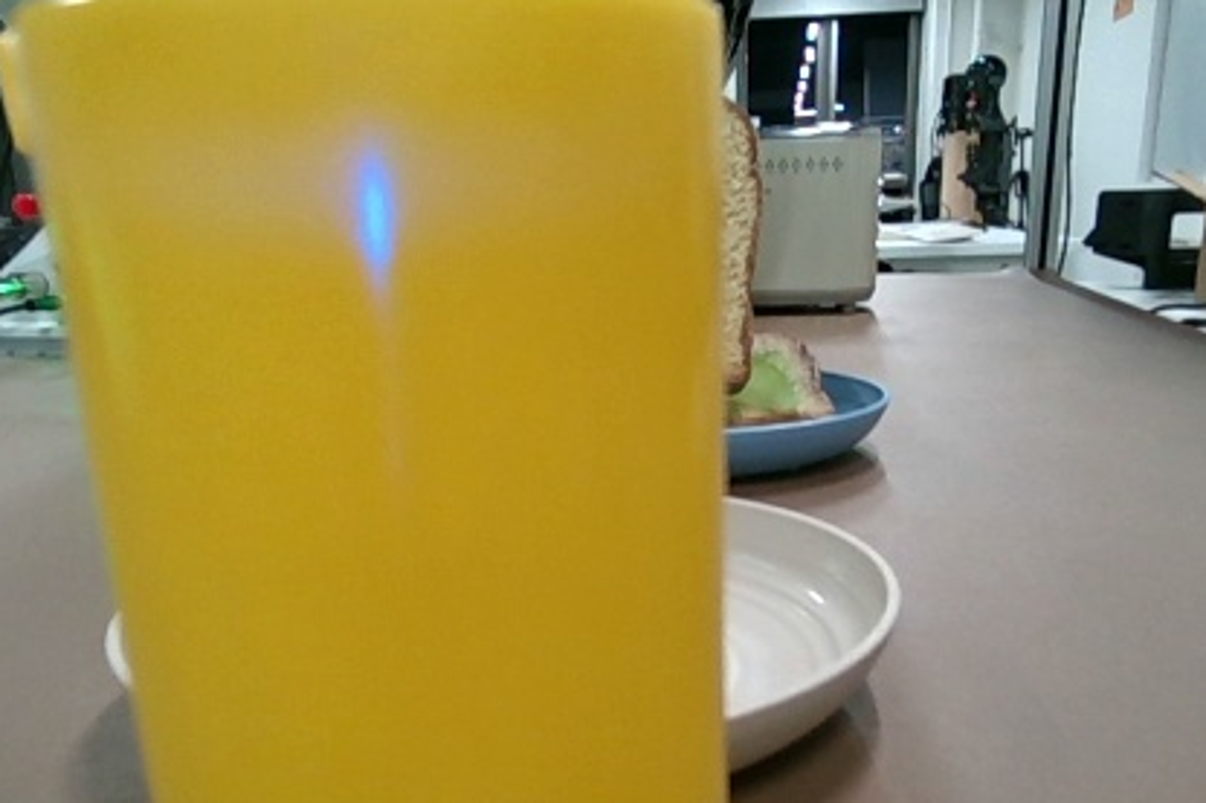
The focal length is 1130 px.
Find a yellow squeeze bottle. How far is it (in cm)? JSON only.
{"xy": [369, 126], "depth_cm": 6.8}
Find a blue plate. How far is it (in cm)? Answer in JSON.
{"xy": [760, 450], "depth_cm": 47.8}
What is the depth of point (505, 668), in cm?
8.0
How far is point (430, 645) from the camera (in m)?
0.078
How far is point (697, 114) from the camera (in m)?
0.079
